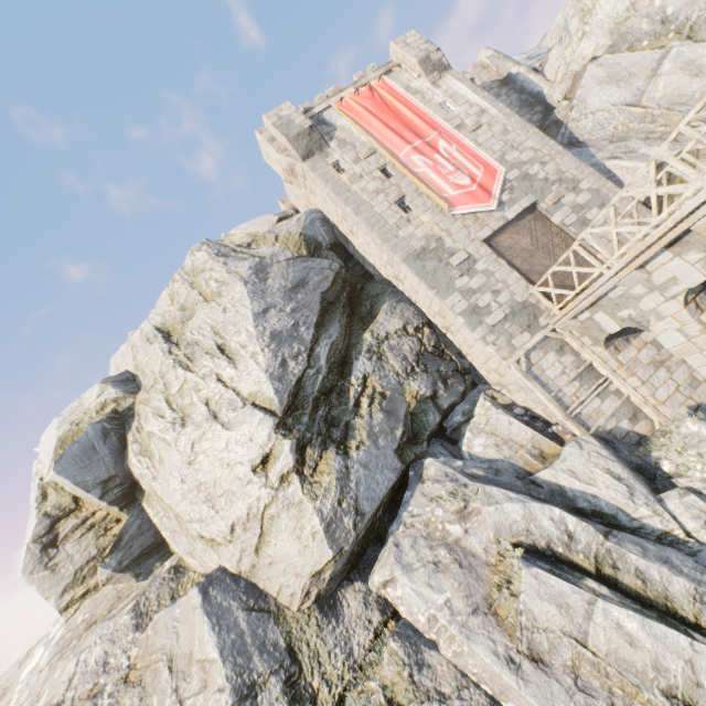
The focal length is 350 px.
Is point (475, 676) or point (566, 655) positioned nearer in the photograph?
point (566, 655)

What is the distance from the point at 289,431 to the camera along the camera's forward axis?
10922mm

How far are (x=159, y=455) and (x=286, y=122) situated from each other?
14757 mm

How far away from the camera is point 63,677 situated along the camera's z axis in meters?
10.9

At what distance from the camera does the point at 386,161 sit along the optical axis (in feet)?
50.1

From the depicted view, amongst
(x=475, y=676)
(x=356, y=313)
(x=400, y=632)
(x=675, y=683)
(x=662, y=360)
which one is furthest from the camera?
(x=356, y=313)

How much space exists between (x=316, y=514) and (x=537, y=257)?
40.1 feet

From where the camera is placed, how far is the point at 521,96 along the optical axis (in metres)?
20.5

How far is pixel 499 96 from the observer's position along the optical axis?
20.5 meters

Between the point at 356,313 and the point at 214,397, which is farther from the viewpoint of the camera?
the point at 356,313

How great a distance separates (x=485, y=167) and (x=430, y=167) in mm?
2352

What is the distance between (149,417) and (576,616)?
1489 cm

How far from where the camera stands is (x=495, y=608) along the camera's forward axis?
8203 mm

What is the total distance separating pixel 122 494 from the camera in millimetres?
14258

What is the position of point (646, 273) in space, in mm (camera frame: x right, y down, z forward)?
(7326, -1993, 8797)

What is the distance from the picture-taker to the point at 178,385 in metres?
13.5

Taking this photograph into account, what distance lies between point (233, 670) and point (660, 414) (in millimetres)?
14250

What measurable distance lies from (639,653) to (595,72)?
23.3 m

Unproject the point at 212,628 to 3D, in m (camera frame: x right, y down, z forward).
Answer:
(-3.84, 7.52, 9.65)

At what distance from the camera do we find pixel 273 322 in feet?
41.5

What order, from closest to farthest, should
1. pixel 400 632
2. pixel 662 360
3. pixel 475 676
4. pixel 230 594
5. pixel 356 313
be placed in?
pixel 475 676 < pixel 400 632 < pixel 230 594 < pixel 662 360 < pixel 356 313

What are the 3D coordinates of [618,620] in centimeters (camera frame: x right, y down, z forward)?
(539, 543, 717)
